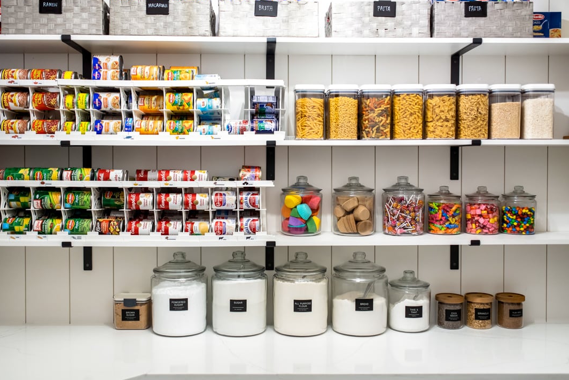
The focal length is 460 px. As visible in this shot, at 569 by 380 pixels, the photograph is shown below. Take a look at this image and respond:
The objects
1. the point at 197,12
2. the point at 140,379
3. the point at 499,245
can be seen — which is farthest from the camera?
the point at 499,245

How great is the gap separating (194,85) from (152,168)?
523 millimetres

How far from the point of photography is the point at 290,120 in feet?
7.37

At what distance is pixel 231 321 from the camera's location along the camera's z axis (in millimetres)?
1977

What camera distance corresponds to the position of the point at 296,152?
2.24 m

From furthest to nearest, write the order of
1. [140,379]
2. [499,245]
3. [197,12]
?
[499,245] → [197,12] → [140,379]

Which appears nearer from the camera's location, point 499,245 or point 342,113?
point 342,113

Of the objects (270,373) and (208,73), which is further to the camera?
(208,73)

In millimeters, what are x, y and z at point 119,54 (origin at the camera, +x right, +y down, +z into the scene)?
(-799, -655, 2204)

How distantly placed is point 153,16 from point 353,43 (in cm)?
86

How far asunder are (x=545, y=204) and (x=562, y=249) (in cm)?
24

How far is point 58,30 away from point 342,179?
1429 mm

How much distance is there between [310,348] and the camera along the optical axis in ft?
6.17

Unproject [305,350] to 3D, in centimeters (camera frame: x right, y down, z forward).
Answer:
(8, 64, 186)

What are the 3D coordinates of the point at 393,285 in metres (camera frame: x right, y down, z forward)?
(0.49, 0.43, 2.10)

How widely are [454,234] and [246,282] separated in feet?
3.11

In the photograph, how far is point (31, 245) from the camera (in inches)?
78.7

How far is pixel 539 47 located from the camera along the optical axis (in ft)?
6.78

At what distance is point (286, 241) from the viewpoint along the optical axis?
1968mm

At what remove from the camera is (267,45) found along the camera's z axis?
2.02 m

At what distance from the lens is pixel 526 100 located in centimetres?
201

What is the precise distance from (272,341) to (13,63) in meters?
1.78

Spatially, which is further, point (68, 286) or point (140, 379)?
point (68, 286)
